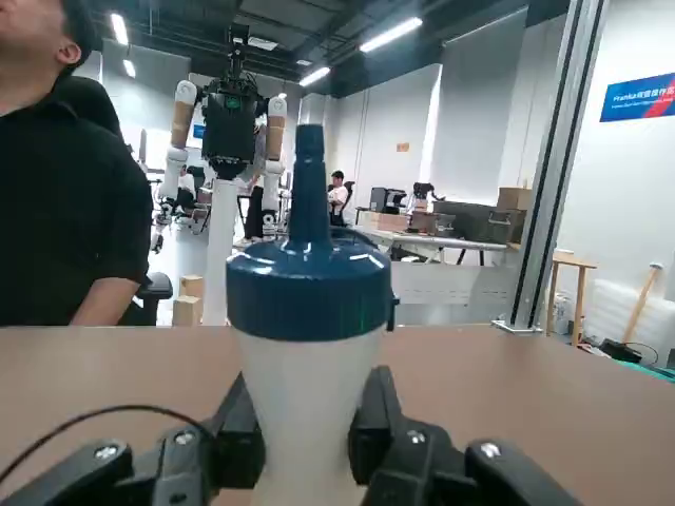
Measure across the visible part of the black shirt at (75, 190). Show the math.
Actual size: about 38.8 cm
Edge pixels: (75, 115), (75, 310)
Size in the image = 310 - 115 = 195 px
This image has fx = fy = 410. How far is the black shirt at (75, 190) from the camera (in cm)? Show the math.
Depth = focal length * actual size / size in the image = 410 * 38.8 / 195 = 81.6 cm
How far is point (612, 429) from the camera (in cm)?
37.6
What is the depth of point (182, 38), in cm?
664.0
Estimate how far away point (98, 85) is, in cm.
104.6
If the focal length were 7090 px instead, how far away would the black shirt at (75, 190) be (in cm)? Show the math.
Depth = focal length * actual size / size in the image = 7090 * 38.8 / 195 = 1410.7 cm
